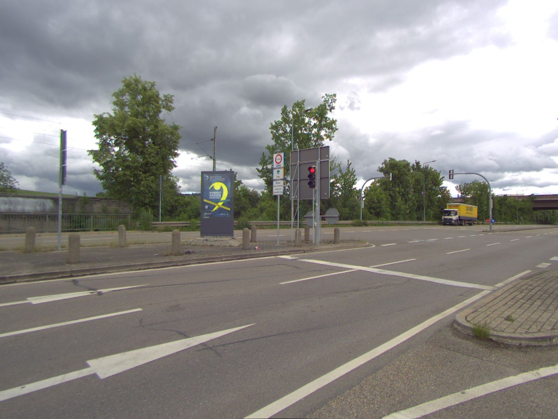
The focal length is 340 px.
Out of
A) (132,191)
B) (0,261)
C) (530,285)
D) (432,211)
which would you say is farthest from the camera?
(432,211)

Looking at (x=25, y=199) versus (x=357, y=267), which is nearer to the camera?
(x=357, y=267)

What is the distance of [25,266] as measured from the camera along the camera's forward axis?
7.67 m

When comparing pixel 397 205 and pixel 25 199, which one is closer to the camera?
pixel 25 199

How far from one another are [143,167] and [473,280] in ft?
73.6

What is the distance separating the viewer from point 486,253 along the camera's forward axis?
13.5m

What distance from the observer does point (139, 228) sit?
21551 millimetres

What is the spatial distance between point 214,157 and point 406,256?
26929 mm

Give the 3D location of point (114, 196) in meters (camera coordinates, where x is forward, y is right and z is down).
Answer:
(24.71, -11.78, -0.87)

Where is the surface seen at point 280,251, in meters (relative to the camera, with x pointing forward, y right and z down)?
(12.09, 0.06, 1.43)

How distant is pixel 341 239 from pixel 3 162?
45056mm

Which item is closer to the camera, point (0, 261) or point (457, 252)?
point (0, 261)

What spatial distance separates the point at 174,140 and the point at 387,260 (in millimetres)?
19313

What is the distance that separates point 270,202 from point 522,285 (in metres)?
28.2

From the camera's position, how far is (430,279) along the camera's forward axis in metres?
7.76

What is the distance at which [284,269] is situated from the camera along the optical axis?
28.4 feet

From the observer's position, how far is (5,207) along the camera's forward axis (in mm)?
23426

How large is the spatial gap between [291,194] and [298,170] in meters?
1.20

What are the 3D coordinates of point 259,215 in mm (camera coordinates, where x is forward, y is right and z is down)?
(31964, -1758, 524)

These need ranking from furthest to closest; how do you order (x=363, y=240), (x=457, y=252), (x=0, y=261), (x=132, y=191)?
(x=132, y=191) → (x=363, y=240) → (x=457, y=252) → (x=0, y=261)

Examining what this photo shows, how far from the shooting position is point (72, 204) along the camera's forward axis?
1042 inches

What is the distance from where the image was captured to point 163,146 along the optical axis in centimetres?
2583

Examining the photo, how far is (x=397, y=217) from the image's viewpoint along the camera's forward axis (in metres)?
54.8
